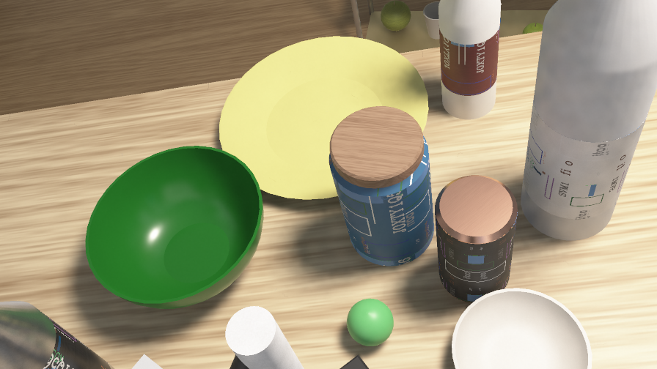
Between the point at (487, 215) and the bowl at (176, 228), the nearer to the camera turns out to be the point at (487, 215).
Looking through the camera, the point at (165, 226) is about 28 in away.
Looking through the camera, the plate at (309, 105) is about 31 in away.
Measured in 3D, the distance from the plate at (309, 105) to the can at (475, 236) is 13 in.
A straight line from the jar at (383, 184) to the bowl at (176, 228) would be 11 in long.
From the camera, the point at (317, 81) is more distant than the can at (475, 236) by 11 in.
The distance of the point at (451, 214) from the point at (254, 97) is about 14 in.
